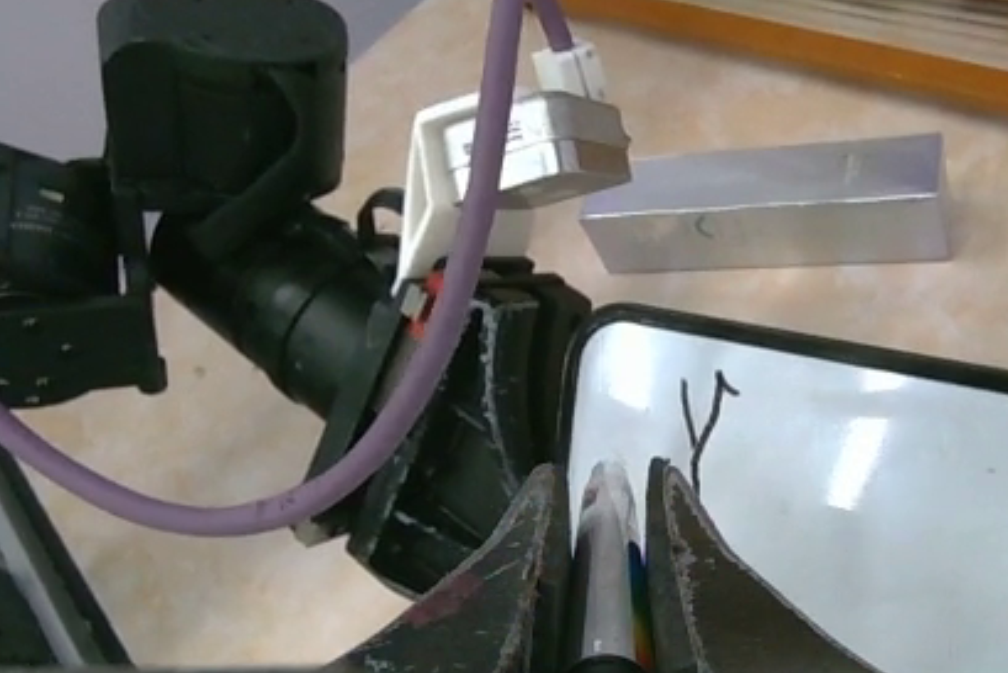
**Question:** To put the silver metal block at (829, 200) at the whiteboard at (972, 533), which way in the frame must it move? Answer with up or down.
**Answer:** Down.

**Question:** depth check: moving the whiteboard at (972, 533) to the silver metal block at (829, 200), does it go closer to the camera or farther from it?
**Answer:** Farther.

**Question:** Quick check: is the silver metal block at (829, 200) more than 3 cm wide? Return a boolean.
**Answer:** True

